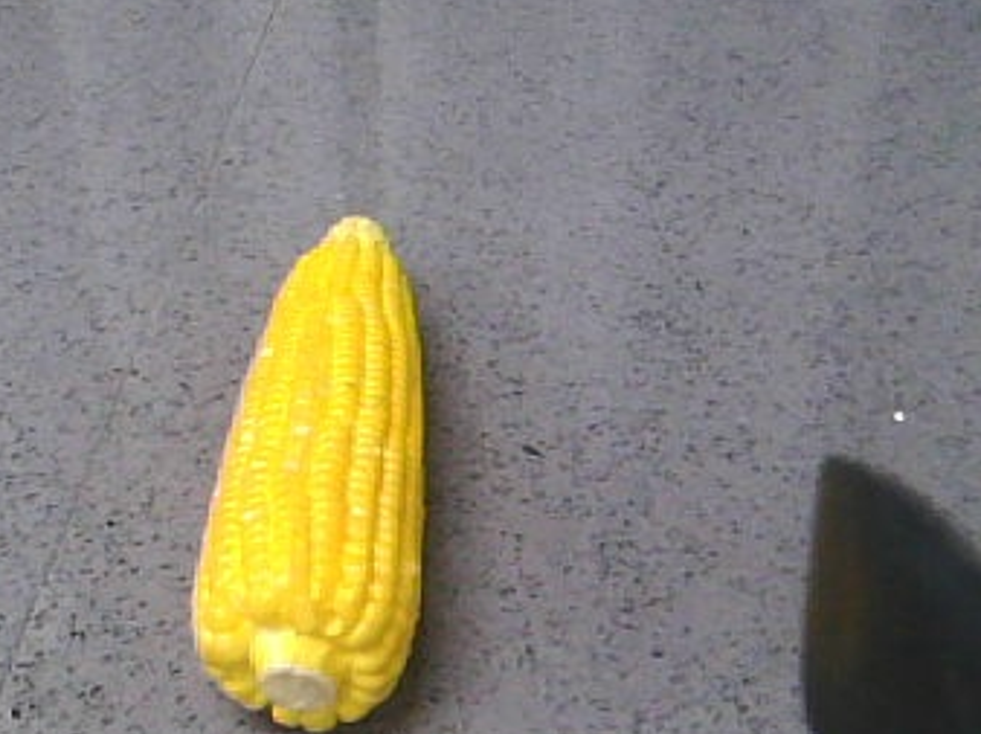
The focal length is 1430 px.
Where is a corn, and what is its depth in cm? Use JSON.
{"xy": [309, 570], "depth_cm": 30.9}
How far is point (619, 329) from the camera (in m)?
0.447
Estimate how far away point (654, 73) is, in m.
0.585
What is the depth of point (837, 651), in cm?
11.2
